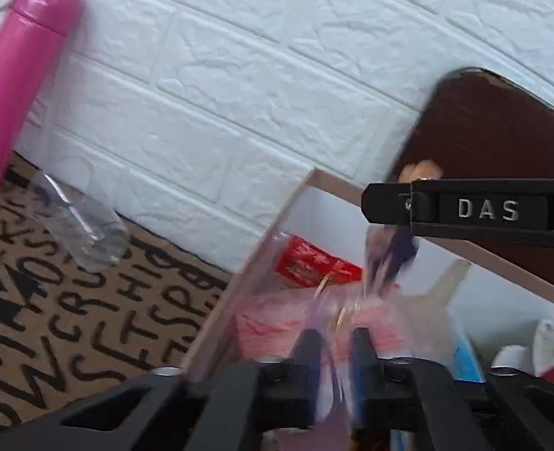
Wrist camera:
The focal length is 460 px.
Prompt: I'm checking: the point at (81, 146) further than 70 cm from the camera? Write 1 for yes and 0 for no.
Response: 0

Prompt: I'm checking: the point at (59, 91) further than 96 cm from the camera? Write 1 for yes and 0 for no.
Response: 0

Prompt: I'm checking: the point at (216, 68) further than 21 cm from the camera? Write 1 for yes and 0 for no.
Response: 1

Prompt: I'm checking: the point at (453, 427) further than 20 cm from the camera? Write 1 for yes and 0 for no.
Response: 0

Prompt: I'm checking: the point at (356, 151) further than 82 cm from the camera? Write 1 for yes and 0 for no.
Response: 0

